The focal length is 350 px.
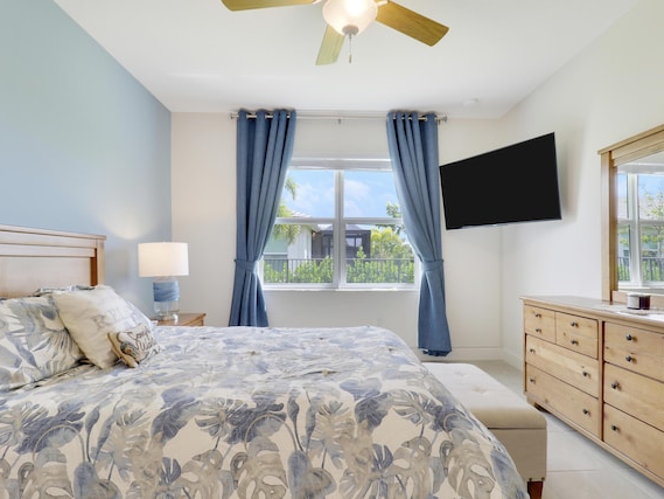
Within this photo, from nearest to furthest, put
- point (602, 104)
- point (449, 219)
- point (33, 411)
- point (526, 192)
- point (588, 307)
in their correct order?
point (33, 411) < point (588, 307) < point (602, 104) < point (526, 192) < point (449, 219)

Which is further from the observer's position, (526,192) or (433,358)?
(433,358)

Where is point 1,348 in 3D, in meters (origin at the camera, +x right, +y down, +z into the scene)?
(-1.16, 0.35, 1.27)

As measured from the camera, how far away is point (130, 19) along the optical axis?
7.53 feet

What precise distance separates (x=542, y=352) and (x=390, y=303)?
162 centimetres

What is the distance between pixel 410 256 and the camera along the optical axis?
3.94 m

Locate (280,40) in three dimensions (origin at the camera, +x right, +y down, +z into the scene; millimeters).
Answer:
(-359, -1473, 2497)

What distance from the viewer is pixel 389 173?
3916 mm

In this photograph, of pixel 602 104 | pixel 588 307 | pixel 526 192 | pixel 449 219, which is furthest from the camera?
pixel 449 219

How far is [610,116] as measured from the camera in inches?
93.8

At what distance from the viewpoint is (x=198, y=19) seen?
2.28 meters

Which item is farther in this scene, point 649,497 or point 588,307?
point 588,307

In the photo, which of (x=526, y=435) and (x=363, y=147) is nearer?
(x=526, y=435)

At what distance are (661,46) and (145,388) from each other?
314 cm

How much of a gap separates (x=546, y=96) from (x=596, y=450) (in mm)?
2735

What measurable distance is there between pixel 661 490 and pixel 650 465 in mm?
207

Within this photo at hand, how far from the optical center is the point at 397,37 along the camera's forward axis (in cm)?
246

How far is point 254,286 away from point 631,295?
3.02 metres

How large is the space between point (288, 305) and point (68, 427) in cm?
279

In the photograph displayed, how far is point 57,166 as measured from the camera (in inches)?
84.8

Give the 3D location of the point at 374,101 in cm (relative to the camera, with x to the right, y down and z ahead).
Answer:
(41, -145, 344)

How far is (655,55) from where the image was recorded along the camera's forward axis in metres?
2.04

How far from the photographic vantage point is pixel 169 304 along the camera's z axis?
9.84 ft
